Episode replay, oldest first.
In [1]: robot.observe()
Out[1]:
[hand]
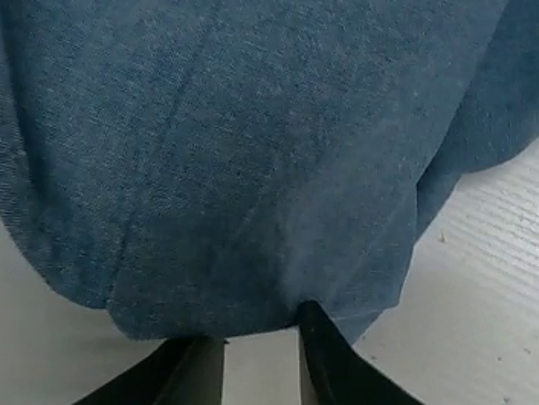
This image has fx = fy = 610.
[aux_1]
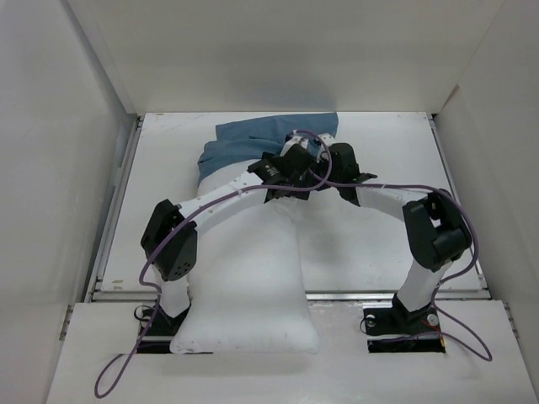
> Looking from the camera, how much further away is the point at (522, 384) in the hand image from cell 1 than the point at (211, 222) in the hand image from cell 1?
Close to 6.1cm.
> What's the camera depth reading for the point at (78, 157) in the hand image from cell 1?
Estimated at 11.4cm.
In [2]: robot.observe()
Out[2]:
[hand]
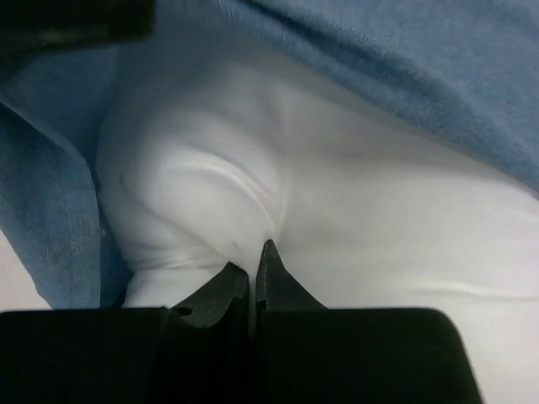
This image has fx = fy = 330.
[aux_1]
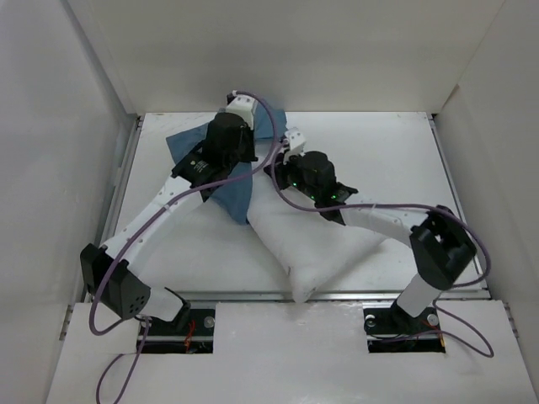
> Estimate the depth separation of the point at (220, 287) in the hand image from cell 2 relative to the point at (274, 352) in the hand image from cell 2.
About 6.3cm further away.
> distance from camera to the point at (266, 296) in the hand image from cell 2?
The depth is 8.3cm.
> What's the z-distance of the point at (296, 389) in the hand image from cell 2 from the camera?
It's roughly 2.9cm from the lens.
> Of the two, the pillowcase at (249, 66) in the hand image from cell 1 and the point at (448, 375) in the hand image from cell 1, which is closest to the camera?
Going with the pillowcase at (249, 66) in the hand image from cell 1.
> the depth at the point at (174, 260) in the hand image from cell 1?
Approximately 12.1cm.
